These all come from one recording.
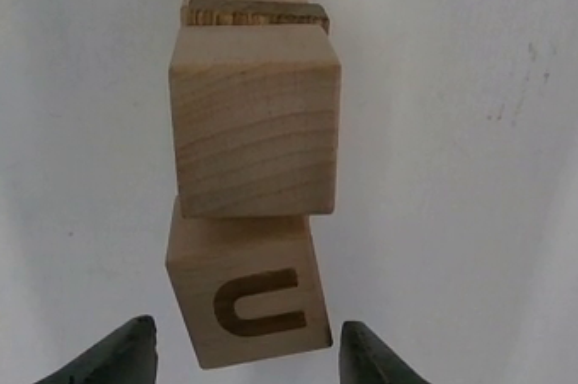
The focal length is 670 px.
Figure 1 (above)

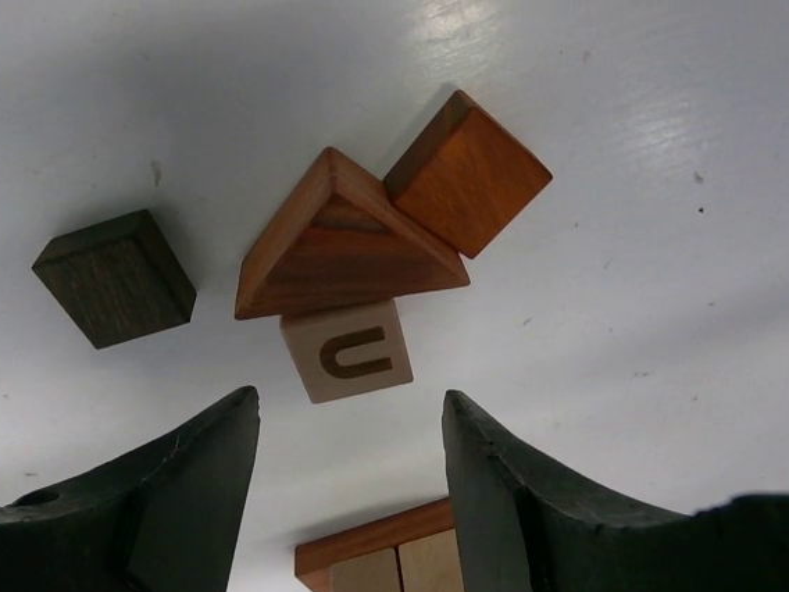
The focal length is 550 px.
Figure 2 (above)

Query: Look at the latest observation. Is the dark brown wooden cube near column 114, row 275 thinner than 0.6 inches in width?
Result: nope
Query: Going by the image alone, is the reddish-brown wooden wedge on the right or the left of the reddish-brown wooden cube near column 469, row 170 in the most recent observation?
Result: left
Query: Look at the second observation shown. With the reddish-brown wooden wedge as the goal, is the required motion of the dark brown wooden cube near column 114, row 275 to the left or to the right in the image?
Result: right
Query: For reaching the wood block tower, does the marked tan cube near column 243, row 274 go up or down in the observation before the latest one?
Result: up
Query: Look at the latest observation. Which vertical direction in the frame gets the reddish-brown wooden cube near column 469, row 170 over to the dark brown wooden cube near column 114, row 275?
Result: down
